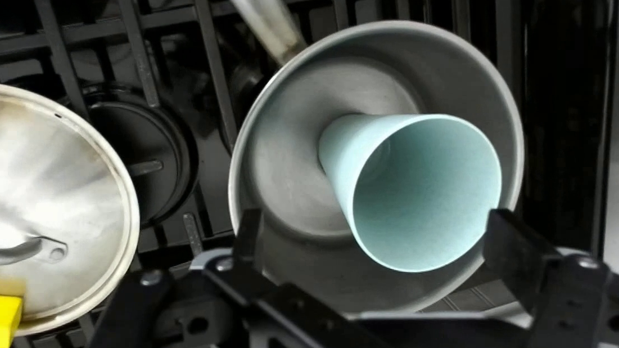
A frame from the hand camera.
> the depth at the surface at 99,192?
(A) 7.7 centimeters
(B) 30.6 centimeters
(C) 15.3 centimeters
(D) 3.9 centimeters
(B)
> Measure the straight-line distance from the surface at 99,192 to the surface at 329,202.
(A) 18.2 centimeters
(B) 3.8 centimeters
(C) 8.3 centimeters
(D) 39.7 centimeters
(A)
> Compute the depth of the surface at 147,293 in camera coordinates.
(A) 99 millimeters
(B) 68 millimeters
(A)
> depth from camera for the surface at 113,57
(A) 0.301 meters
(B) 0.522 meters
(A)
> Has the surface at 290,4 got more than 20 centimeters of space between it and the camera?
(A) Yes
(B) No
(A)
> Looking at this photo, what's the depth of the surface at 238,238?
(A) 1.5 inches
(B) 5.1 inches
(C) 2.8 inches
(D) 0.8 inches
(B)
